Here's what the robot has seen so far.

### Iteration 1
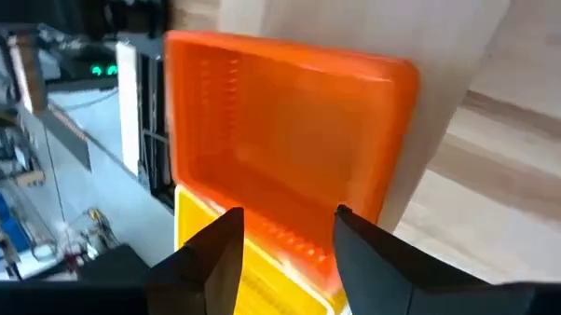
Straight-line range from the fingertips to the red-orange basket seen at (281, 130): 5.2 in.

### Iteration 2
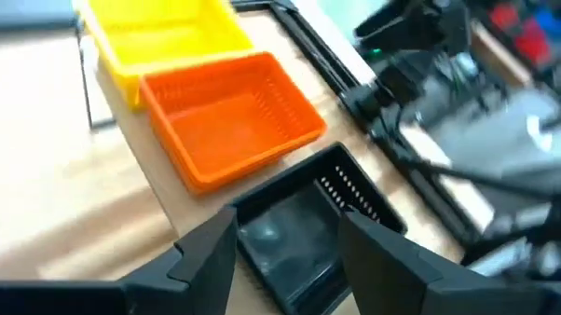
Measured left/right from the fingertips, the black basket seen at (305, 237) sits 1.3 in to the right.
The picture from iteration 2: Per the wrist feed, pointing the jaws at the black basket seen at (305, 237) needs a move down.
